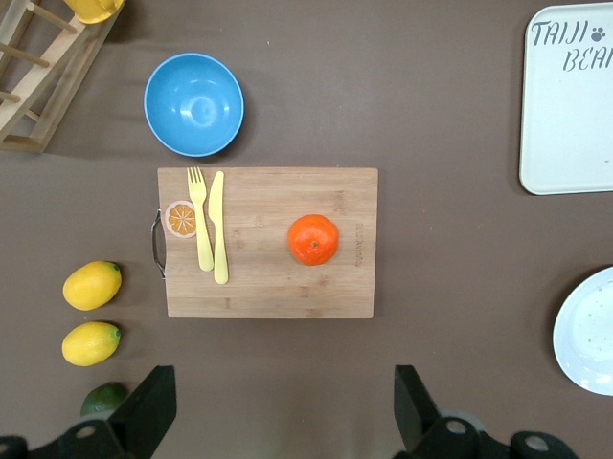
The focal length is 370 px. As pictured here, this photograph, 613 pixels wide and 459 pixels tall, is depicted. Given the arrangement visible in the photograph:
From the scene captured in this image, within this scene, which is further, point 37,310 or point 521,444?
point 37,310

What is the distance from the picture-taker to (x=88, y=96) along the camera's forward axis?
0.546 m

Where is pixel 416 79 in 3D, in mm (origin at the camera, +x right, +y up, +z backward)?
(157, 226, -543)

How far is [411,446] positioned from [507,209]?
0.546 meters

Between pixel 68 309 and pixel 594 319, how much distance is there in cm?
85.8

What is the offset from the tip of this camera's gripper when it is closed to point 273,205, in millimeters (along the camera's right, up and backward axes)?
(-44, 105, -397)

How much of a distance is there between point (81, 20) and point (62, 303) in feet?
1.390

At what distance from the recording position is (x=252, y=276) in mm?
581

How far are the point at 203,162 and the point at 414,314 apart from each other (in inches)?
16.22

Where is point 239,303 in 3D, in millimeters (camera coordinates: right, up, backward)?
(-111, -111, -589)

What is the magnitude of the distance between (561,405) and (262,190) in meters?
0.626

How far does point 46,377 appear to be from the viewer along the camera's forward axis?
0.623 meters

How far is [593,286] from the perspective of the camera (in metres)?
0.581

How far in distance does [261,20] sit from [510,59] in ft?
1.203

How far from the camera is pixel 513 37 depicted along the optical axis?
1.748 ft

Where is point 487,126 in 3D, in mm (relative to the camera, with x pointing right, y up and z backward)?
(267, 161, -555)

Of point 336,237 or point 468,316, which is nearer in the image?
point 336,237

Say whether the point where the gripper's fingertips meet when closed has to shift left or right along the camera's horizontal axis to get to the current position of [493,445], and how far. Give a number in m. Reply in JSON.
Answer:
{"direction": "right", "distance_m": 0.062}

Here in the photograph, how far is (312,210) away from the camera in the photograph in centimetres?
56.3

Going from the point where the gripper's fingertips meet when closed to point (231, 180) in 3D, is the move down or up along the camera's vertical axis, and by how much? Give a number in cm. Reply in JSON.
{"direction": "up", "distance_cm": 14.2}

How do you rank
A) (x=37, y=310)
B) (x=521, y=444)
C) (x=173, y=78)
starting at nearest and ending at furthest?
1. (x=521, y=444)
2. (x=173, y=78)
3. (x=37, y=310)

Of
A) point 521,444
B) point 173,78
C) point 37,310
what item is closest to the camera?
point 521,444

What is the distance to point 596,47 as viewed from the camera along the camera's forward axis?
20.99 inches

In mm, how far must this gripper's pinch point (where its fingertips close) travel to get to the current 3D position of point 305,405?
524

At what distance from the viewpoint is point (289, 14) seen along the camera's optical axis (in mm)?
527

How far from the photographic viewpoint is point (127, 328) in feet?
1.998
